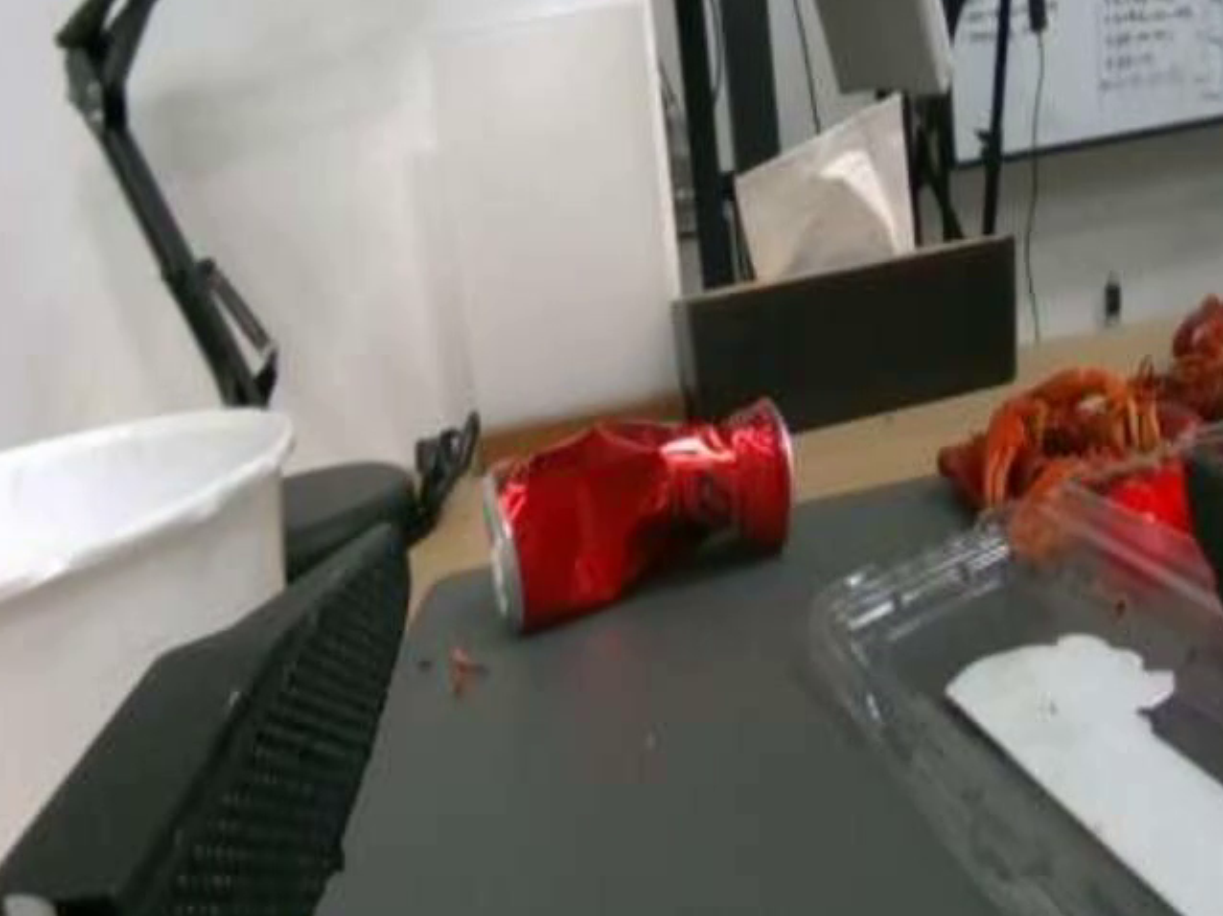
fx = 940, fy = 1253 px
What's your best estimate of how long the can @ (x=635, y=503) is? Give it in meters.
0.14 meters.
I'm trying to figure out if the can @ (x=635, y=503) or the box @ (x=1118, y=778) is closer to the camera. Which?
The box.
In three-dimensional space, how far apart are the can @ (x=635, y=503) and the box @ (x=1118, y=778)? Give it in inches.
9 inches.
